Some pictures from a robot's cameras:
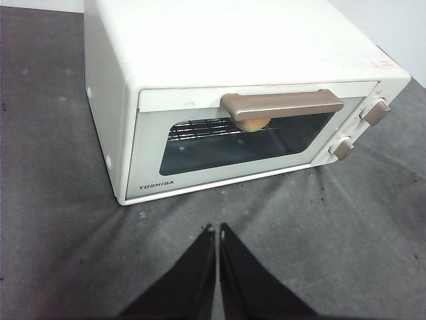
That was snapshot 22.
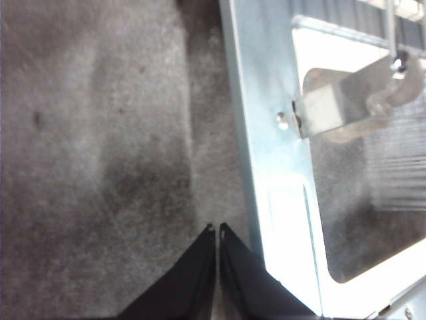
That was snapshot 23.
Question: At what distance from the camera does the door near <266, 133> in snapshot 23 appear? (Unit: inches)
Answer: 4.0 in

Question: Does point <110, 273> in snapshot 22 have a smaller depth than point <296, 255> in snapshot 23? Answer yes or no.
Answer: no

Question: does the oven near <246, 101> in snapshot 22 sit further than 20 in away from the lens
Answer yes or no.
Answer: no

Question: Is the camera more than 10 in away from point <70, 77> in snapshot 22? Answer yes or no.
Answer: yes

